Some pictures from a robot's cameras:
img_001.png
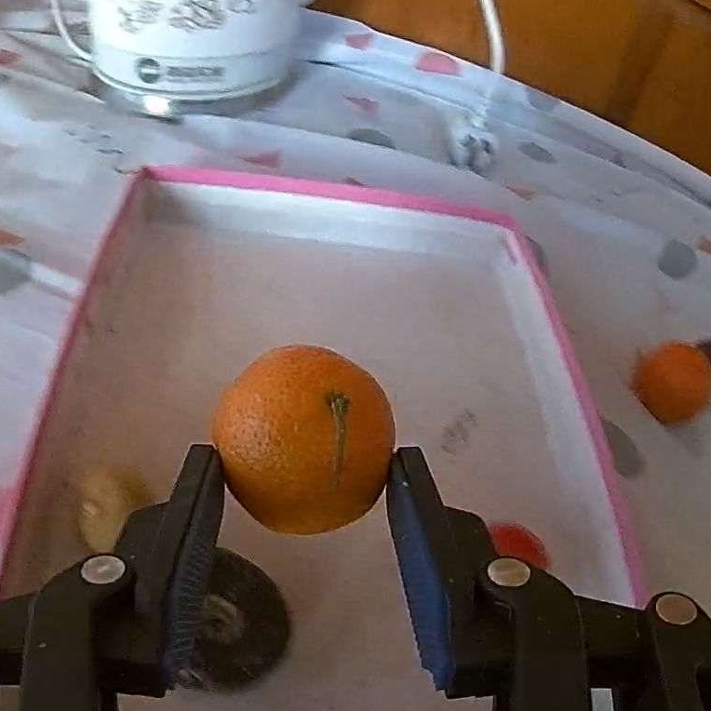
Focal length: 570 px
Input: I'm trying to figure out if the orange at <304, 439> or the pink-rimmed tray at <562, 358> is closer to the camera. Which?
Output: The nearer one is the orange.
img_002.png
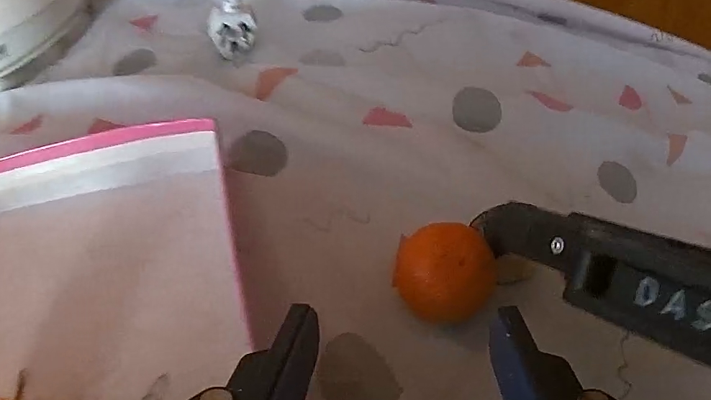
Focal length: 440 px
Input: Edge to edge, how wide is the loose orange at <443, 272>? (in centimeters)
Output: Roughly 3.9 cm.
